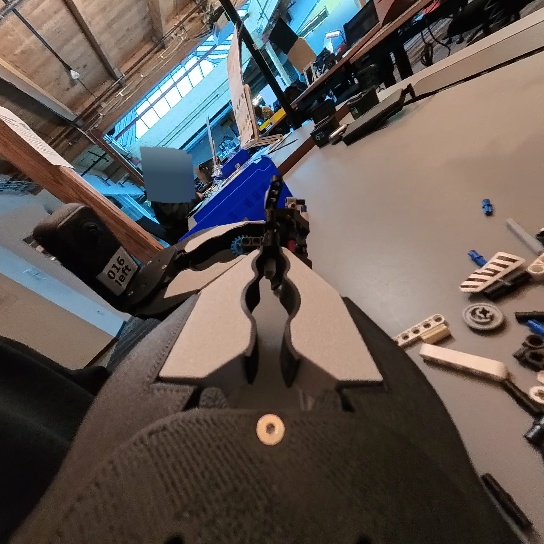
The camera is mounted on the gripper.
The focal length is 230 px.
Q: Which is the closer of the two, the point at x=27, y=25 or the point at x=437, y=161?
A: The point at x=437, y=161
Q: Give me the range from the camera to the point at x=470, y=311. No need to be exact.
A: 14 cm
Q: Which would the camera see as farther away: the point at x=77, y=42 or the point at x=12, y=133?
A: The point at x=77, y=42
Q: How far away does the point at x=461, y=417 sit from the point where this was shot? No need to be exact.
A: 12 cm
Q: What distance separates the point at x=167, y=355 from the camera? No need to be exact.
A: 7 cm
